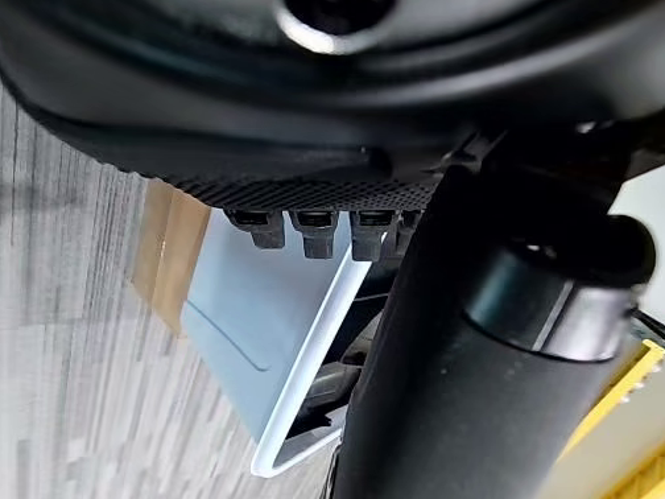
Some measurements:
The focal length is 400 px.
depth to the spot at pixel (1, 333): 67.7 cm
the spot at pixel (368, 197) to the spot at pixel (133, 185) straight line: 70.0 cm
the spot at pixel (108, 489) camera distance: 107.2 cm
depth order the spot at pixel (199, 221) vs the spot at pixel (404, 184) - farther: The spot at pixel (199, 221)
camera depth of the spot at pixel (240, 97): 4.9 cm
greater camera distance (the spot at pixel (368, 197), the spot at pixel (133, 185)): The spot at pixel (133, 185)
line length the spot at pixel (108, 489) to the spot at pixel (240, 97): 136.2 cm
